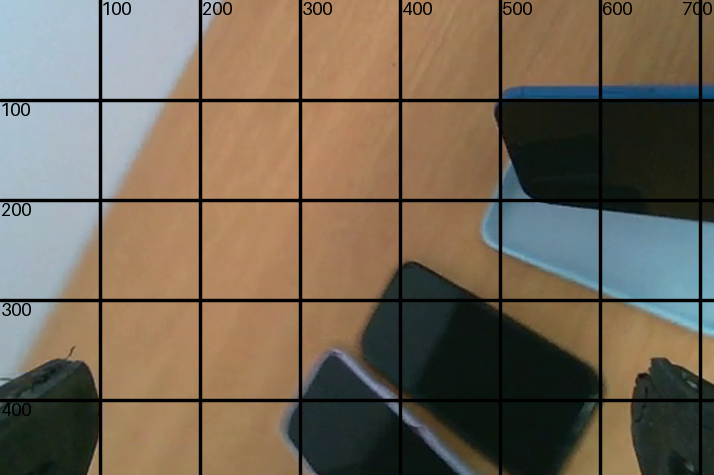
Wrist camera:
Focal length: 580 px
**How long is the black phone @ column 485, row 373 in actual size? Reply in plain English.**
Looks like 0.147m.

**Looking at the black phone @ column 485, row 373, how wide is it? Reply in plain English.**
Somewhere near 0.074m.

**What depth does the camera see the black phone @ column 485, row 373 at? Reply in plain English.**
That's 0.340m.

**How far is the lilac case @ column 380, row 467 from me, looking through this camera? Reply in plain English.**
Roughly 0.357m from the viewpoint.

